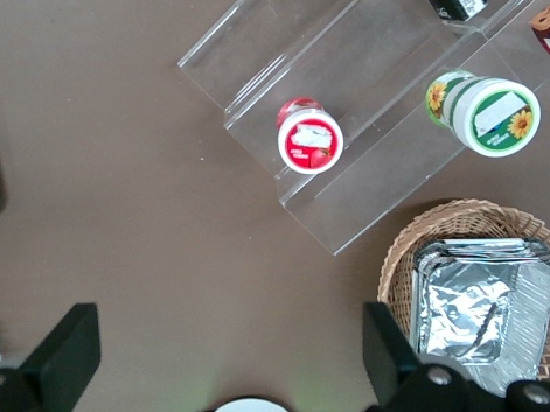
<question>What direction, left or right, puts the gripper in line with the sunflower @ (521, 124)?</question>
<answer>right</answer>
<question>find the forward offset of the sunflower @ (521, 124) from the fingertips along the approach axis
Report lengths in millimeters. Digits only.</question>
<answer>169</answer>
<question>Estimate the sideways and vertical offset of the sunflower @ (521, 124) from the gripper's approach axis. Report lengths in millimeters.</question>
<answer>right: 192, up: 51</answer>
